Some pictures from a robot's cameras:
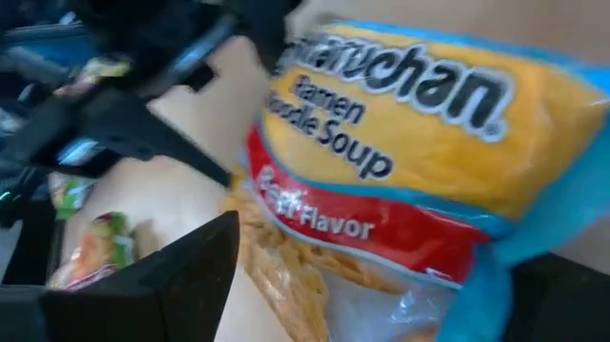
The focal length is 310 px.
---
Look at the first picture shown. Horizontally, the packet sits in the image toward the right.
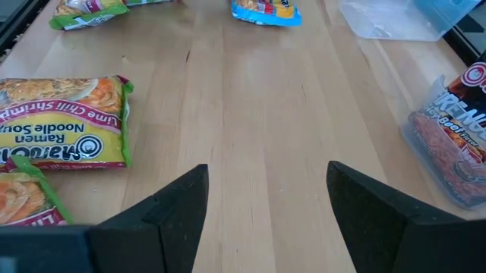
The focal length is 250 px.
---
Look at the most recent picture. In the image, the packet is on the left.
